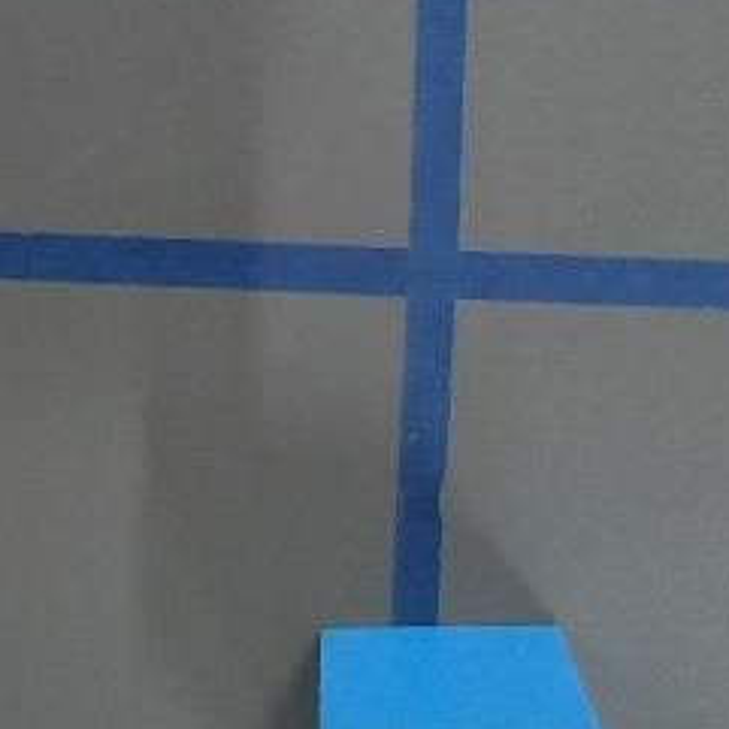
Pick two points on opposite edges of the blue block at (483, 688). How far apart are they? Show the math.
Physical span ≈ 4.9 cm
Opposite edges: (322, 688), (582, 688)
Apparent span = 582 - 322 = 260 px
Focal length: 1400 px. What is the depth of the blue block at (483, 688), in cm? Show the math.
Depth = focal length · physical span / apparent span = 1400 · 4.9 / 260 = 26.4 cm
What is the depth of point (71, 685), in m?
0.296
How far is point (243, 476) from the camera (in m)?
0.290
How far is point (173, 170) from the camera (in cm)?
28.2
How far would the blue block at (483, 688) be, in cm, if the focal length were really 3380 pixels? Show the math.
Depth = focal length · physical span / apparent span = 3380 · 4.9 / 260 = 63.7 cm
